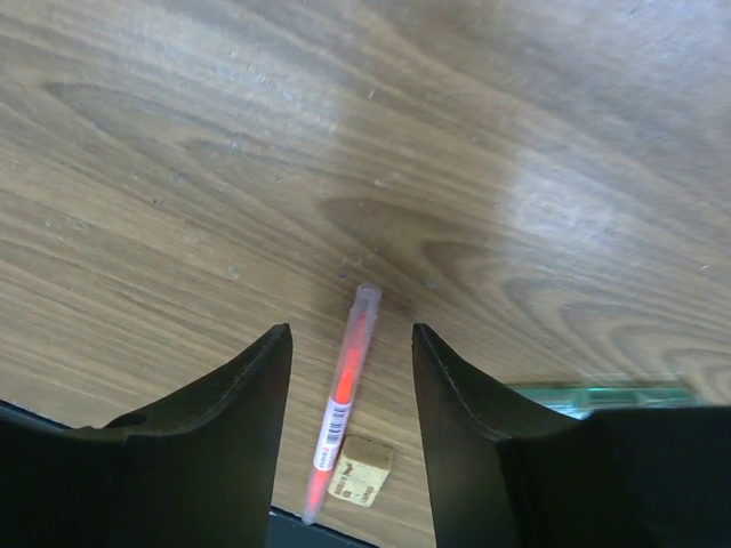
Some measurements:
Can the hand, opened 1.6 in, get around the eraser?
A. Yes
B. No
A. Yes
